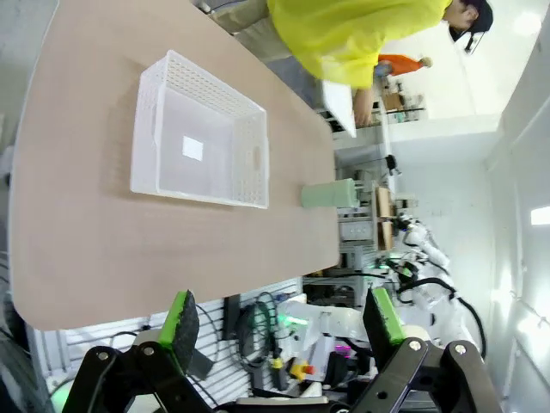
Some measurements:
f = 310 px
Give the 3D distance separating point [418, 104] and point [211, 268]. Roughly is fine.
About 4.1 m
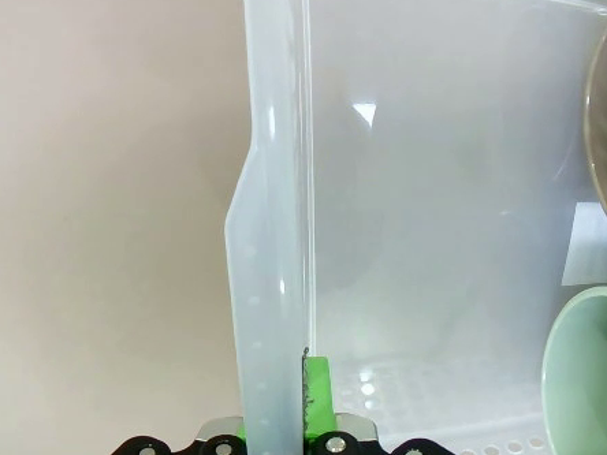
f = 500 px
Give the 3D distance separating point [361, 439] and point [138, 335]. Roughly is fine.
About 0.2 m
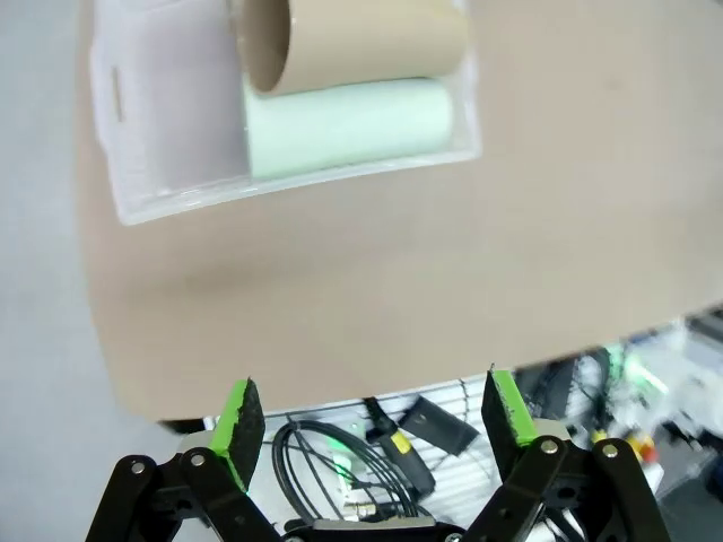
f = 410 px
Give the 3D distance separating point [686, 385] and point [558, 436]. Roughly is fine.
About 0.9 m
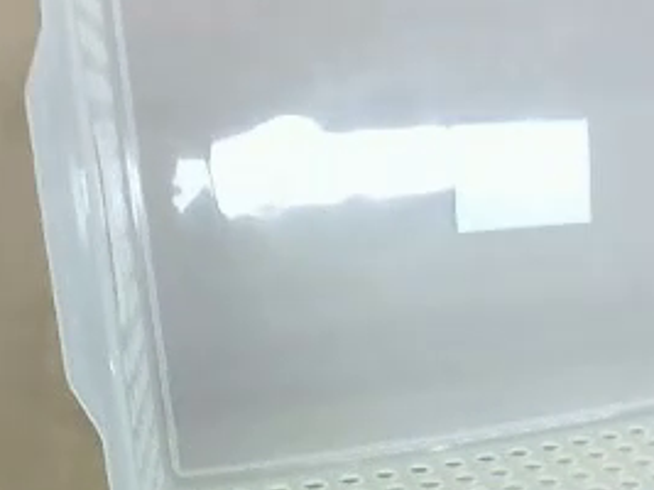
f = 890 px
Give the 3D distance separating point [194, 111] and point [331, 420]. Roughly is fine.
About 0.1 m
